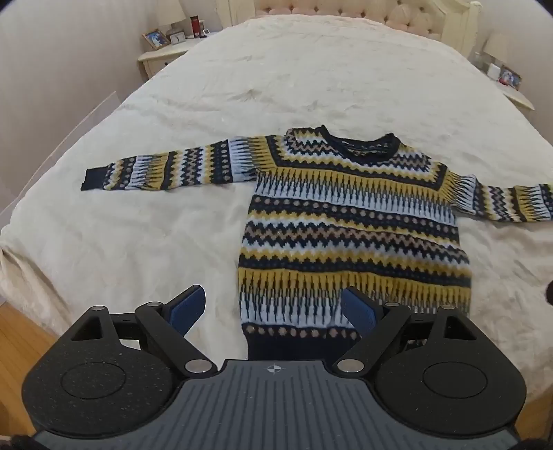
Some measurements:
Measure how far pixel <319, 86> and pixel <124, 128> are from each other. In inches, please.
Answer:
23.3 inches
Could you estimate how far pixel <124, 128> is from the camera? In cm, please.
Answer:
60.8 centimetres
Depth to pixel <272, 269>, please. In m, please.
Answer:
0.375 metres
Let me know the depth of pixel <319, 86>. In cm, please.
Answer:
69.2 centimetres
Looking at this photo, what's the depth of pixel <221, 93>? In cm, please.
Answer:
67.4 centimetres
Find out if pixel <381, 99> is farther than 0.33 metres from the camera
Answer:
Yes
